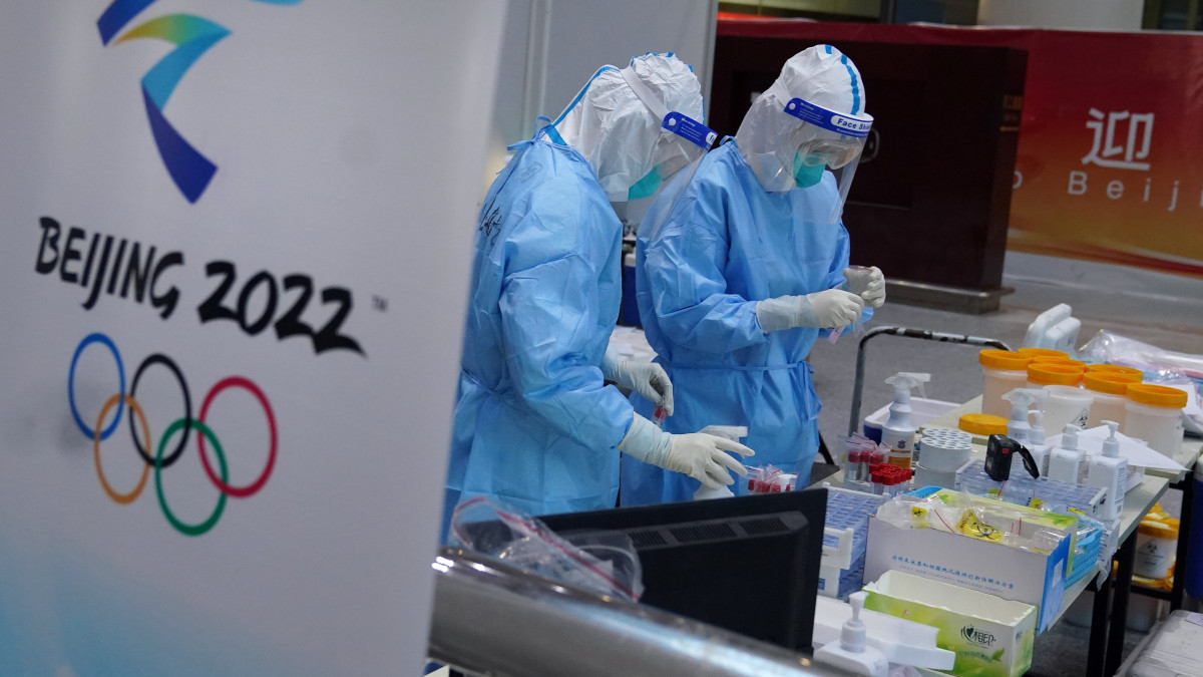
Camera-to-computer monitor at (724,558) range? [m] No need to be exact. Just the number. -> 2.4
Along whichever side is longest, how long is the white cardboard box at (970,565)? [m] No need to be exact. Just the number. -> 0.3
